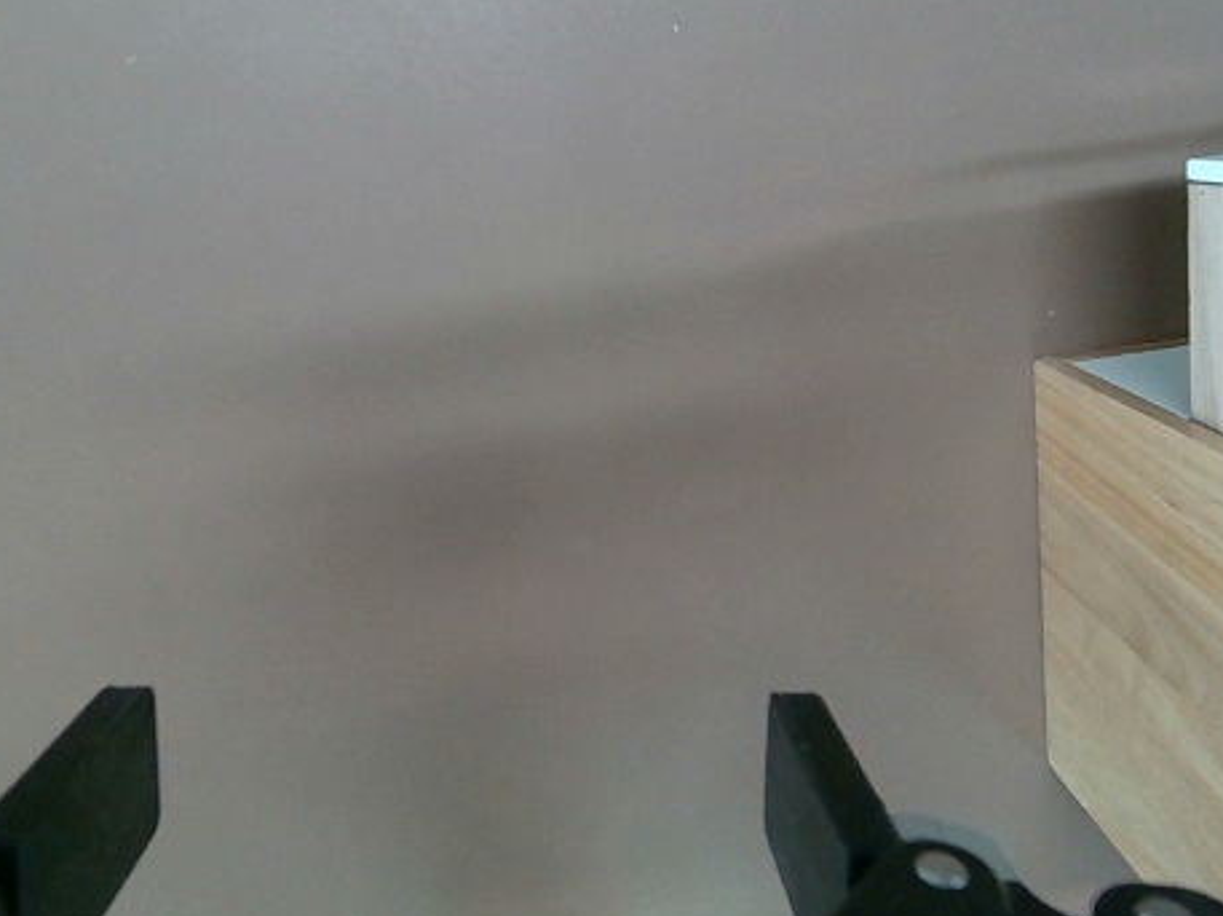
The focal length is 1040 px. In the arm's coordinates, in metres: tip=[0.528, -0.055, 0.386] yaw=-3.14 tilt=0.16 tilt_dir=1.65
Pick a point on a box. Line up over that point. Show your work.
Box: at (1192, 609)
Where the gripper would land: (500, 260)
Gap right in the image ≈ 0.300 m
Gap up in the image ≈ -0.134 m
Image right, in the arm's axes = (cos(yaw), sin(yaw)) = (cos(-3.14), sin(-3.14)) = (-1.000, -0.002)
Image up, in the arm's axes = (-sin(yaw), cos(yaw)) = (0.002, -1.000)
Move = gap right * image right + gap up * image up = 0.300 * (-1.000, -0.002) + (-0.134) * (0.002, -1.000) = (-0.300, 0.133) m
Goal = tip + move = (0.528, -0.055) + (-0.300, 0.133) = (0.228, 0.078) m
Distance to move = sqrt((-0.300)^2 + 0.133^2) = 0.328 m
Lined up already (within 0.02 m)? 0.328 >= 0.02, so no
